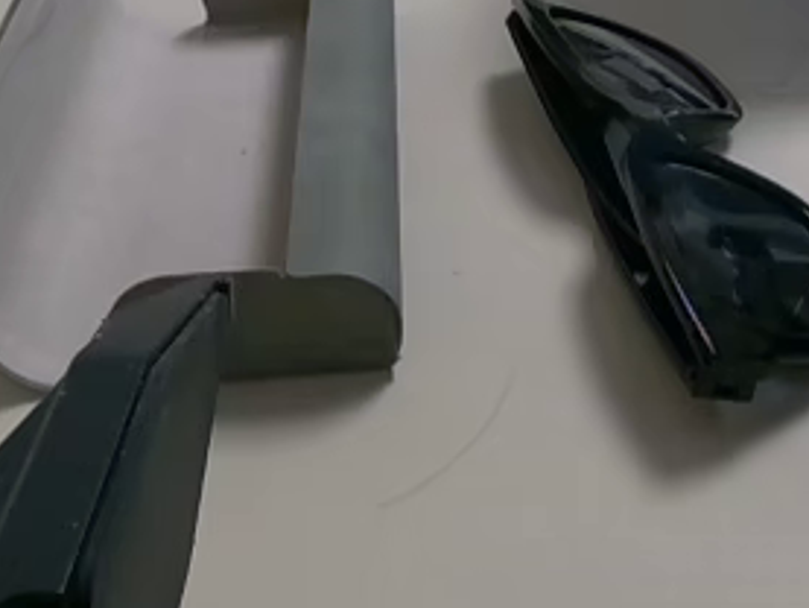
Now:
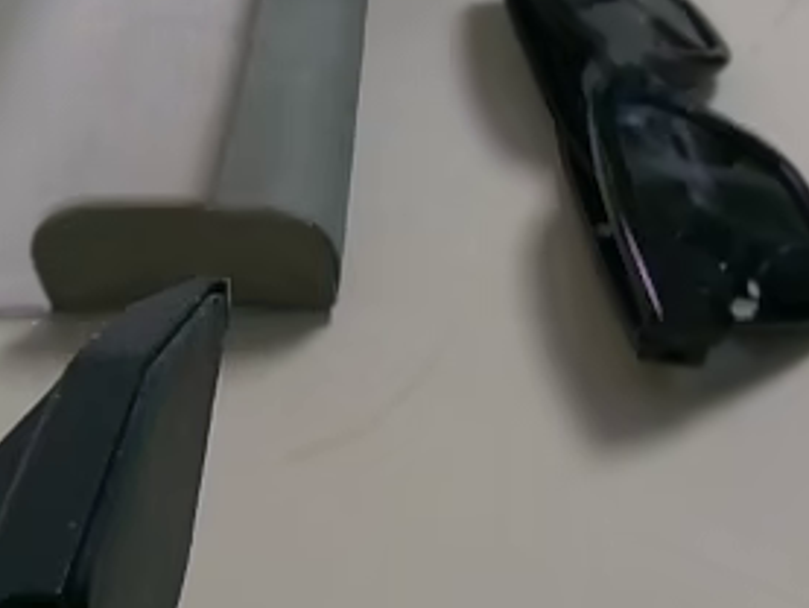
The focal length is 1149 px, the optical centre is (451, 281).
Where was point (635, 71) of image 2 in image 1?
[655, 128]
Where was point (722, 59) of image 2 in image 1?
[734, 117]
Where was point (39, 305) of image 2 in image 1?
hidden
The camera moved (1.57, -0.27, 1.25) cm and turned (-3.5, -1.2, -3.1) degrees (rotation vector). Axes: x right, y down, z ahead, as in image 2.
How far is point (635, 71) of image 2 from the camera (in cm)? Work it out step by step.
Match in image 1: (655, 128)
Lens distortion: small
Corrected for the turn = (655, 128) rotated by (3.5, 1.2, 3.1) degrees = (692, 67)
Disparity in x = 692 − 635 = 57 px
Pixels from centre = 692 − 451 = 241 px
Depth = (focal length × move right − pixels from centre × move ahead) ÷ disparity = (1149 × 1.57 − 241 × 1.25) ÷ 57 = (1803.93 − 301.25) ÷ 57 = 1502.68 ÷ 57 = 26.4 cm
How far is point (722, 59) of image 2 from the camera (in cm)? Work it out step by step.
Match in image 1: (734, 117)
Lens distortion: small
Corrected for the turn = (734, 117) rotated by (3.5, 1.2, 3.1) degrees = (773, 60)
Disparity in x = 773 − 722 = 51 px
Pixels from centre = 773 − 451 = 322 px
Depth = (focal length × move right − pixels from centre × move ahead) ÷ disparity = (1149 × 1.57 − 322 × 1.25) ÷ 51 = (1803.93 − 402.5) ÷ 51 = 1401.43 ÷ 51 = 27.5 cm
